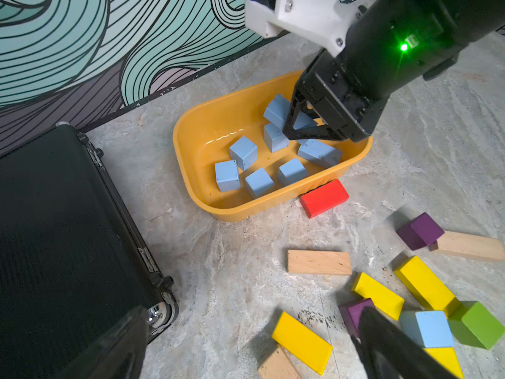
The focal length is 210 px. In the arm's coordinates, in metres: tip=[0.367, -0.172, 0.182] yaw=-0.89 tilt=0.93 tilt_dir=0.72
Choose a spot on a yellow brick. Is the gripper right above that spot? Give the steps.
Yellow brick: pixel (293, 334)
Spot straight below the gripper: (260, 308)
Gap right in the image ~ 0.035 m
Gap up in the image ~ -0.024 m
Image right, in the arm's axes = (cos(yaw), sin(yaw)) = (cos(-0.89), sin(-0.89)) = (0.629, -0.777)
Image up, in the arm's axes = (-sin(yaw), cos(yaw)) = (0.777, 0.629)
Move = gap right * image right + gap up * image up = 0.035 * (0.629, -0.777) + (-0.024) * (0.777, 0.629) = (0.003, -0.042) m
Target = tip + move = (0.367, -0.172) + (0.003, -0.042) = (0.370, -0.214) m
Distance to move = sqrt(0.003**2 + (-0.042)**2) = 0.042 m
Lined up (within 0.02 m)? 0.042 >= 0.02, so no
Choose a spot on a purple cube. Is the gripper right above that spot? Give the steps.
Purple cube: pixel (421, 232)
Spot straight below the gripper: (260, 308)
Gap right in the image ~ 0.193 m
Gap up in the image ~ 0.075 m
Image right, in the arm's axes = (cos(yaw), sin(yaw)) = (cos(-0.89), sin(-0.89)) = (0.629, -0.777)
Image up, in the arm's axes = (-sin(yaw), cos(yaw)) = (0.777, 0.629)
Move = gap right * image right + gap up * image up = 0.193 * (0.629, -0.777) + 0.075 * (0.777, 0.629) = (0.180, -0.103) m
Target = tip + move = (0.367, -0.172) + (0.180, -0.103) = (0.547, -0.275) m
Distance to move = sqrt(0.180**2 + (-0.103)**2) = 0.207 m
Lined up (within 0.02 m)? 0.207 >= 0.02, so no
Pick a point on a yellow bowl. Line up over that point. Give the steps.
Yellow bowl: pixel (215, 123)
Spot straight below the gripper: (260, 308)
Gap right in the image ~ -0.065 m
Gap up in the image ~ 0.241 m
Image right, in the arm's axes = (cos(yaw), sin(yaw)) = (cos(-0.89), sin(-0.89)) = (0.629, -0.777)
Image up, in the arm's axes = (-sin(yaw), cos(yaw)) = (0.777, 0.629)
Move = gap right * image right + gap up * image up = -0.065 * (0.629, -0.777) + 0.241 * (0.777, 0.629) = (0.146, 0.202) m
Target = tip + move = (0.367, -0.172) + (0.146, 0.202) = (0.513, 0.030) m
Distance to move = sqrt(0.146**2 + 0.202**2) = 0.249 m
Already lined up (within 0.02 m)? 0.249 >= 0.02, so no
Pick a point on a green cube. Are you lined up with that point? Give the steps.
Green cube: pixel (476, 328)
Spot straight below the gripper: (260, 308)
Gap right in the image ~ 0.217 m
Gap up in the image ~ -0.017 m
Image right, in the arm's axes = (cos(yaw), sin(yaw)) = (cos(-0.89), sin(-0.89)) = (0.629, -0.777)
Image up, in the arm's axes = (-sin(yaw), cos(yaw)) = (0.777, 0.629)
Move = gap right * image right + gap up * image up = 0.217 * (0.629, -0.777) + (-0.017) * (0.777, 0.629) = (0.123, -0.179) m
Target = tip + move = (0.367, -0.172) + (0.123, -0.179) = (0.490, -0.351) m
Distance to move = sqrt(0.123**2 + (-0.179)**2) = 0.217 m
Lined up (within 0.02 m)? 0.217 >= 0.02, so no
